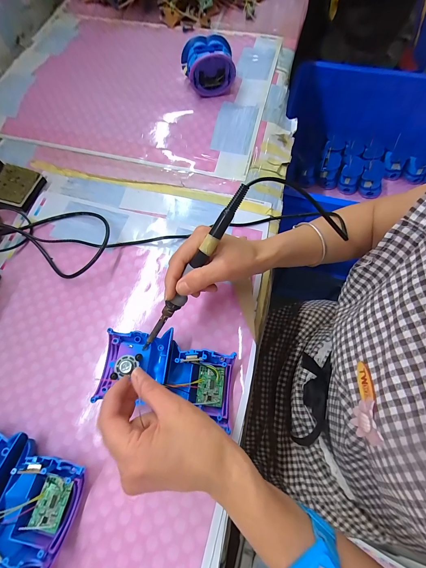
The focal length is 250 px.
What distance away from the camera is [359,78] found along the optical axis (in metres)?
0.664

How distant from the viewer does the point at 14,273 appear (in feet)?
1.215

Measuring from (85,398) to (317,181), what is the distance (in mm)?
865

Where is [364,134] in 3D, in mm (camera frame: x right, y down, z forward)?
(473, -466, 768)

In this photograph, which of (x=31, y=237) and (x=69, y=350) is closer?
(x=69, y=350)

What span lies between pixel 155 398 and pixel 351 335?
0.670 ft

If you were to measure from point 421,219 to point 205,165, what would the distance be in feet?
1.073

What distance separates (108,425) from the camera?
191mm

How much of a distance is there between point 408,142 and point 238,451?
40.16 inches

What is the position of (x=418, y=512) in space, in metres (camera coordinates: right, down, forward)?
(0.144, 0.160, 0.172)

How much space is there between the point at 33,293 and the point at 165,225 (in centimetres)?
21.7

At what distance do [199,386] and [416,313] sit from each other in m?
0.223

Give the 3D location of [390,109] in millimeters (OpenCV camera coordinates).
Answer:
(512, -504, 711)

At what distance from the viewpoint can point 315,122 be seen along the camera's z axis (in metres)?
0.736

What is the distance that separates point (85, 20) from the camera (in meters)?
0.579

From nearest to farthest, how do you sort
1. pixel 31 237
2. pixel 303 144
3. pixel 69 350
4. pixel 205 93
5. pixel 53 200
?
pixel 69 350, pixel 31 237, pixel 53 200, pixel 205 93, pixel 303 144

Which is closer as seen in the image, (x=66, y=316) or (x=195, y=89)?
(x=66, y=316)

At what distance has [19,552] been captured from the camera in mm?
229

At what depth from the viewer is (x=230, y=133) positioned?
427mm

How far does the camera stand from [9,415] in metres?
0.299

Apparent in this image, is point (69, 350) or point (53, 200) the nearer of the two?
point (69, 350)

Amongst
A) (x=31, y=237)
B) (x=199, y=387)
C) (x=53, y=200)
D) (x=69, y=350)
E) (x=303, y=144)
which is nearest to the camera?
(x=199, y=387)

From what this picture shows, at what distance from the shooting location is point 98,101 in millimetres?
473
